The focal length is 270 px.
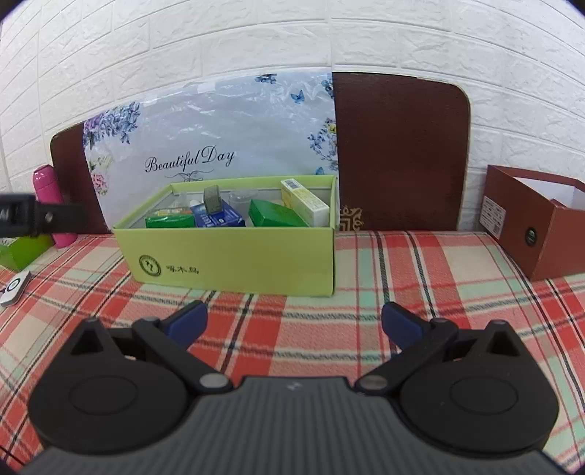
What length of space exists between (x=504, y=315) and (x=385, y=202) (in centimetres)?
24.5

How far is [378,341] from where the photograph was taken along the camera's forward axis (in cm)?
24.0

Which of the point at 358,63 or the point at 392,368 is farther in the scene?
the point at 358,63

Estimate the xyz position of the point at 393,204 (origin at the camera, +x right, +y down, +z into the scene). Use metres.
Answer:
(0.159, -0.050, 0.404)

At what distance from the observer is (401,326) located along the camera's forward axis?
10.6 cm

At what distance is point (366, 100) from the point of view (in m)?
0.339

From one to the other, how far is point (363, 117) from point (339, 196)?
0.416 ft

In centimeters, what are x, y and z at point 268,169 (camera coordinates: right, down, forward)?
(-3.6, -10.1, 40.4)

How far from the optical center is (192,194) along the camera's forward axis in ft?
1.421

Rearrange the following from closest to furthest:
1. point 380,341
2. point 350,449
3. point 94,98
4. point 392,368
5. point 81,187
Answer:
point 350,449
point 392,368
point 380,341
point 94,98
point 81,187

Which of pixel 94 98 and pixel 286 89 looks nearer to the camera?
pixel 286 89

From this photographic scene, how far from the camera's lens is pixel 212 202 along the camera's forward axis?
0.345m

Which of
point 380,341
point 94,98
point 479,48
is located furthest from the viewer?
point 94,98

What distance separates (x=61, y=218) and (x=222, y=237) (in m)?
0.168

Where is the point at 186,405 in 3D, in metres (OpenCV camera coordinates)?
(-0.022, 0.036, 0.046)

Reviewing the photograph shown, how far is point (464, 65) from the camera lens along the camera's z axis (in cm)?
30.0

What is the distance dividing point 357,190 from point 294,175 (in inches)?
3.87

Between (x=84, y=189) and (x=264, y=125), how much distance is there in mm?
434

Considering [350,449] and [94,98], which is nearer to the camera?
[350,449]

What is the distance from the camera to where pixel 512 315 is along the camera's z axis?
22.4 centimetres

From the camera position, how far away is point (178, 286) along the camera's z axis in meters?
0.329

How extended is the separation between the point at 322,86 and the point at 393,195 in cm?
19.6

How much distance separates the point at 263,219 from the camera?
0.935 ft
